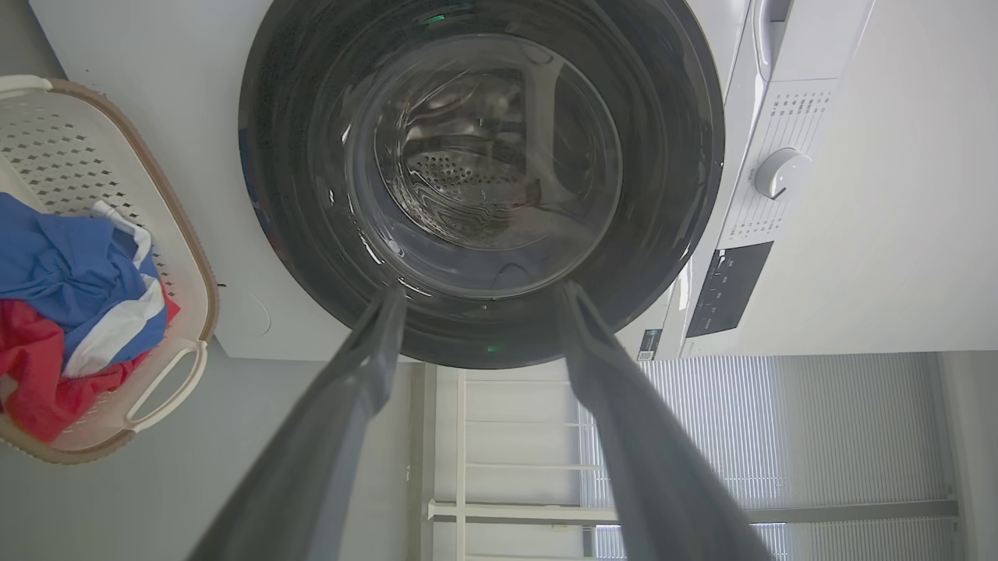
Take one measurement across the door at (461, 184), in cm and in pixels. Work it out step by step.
Real size ≈ 49.3 cm
Opposite edges: (246, 184), (718, 184)
Size in pixels = 718 - 246 = 472 px
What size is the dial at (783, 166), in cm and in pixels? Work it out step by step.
Real size ≈ 5.8 cm
Opposite edges: (764, 195), (795, 150)
Size in pixels = sqrt((795 - 764)^2 + (195 - 150)^2) = 55 px
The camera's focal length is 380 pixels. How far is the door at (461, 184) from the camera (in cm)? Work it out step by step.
Distance = focal length * real size / size in pixels = 380 * 49.3 / 472 = 39.7 cm
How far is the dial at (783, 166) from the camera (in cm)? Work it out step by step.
Distance = focal length * real size / size in pixels = 380 * 5.8 / 55 = 40.1 cm
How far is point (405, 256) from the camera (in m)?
0.511
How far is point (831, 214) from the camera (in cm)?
47.9
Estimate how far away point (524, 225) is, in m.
0.500
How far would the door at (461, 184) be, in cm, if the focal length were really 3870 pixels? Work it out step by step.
Distance = focal length * real size / size in pixels = 3870 * 49.3 / 472 = 404.2 cm
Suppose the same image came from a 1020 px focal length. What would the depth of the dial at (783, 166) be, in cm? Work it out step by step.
Distance = focal length * real size / size in pixels = 1020 * 5.8 / 55 = 107.6 cm
